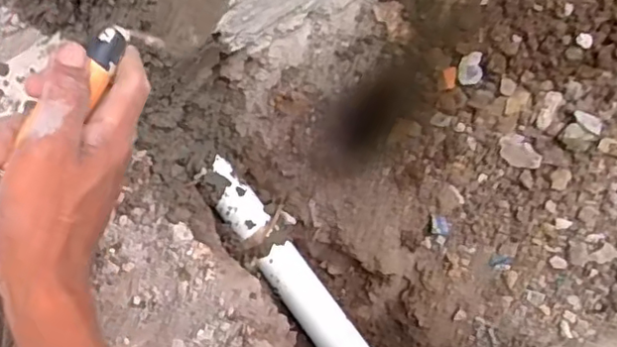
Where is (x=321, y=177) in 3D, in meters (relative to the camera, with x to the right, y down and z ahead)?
(0.016, 0.007, 0.850)

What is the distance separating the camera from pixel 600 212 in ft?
2.635

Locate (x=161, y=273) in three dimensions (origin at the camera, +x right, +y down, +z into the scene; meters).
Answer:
(-0.183, 0.124, 0.734)

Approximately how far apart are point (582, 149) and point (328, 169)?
308mm

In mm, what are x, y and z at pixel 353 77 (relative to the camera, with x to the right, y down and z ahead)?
(58, -129, 850)

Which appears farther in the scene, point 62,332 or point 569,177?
point 569,177

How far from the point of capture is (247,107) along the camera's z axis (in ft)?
2.817

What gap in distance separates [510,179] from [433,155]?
0.316ft

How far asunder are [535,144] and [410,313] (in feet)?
0.886

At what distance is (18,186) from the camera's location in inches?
10.91

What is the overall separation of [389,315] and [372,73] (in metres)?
0.337

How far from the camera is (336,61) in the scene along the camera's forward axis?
840 millimetres

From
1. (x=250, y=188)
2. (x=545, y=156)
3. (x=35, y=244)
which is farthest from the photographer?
(x=250, y=188)

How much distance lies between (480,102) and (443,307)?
26.8 centimetres

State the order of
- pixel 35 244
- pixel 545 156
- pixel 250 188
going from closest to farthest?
pixel 35 244 → pixel 545 156 → pixel 250 188

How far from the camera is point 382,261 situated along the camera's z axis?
82.7 centimetres

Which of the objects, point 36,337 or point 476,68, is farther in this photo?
point 476,68

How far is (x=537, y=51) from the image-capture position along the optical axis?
2.626 feet

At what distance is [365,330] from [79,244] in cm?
66.2

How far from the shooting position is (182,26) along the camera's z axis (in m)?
0.371

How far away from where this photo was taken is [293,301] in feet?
2.762

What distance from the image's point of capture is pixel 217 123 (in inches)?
33.91
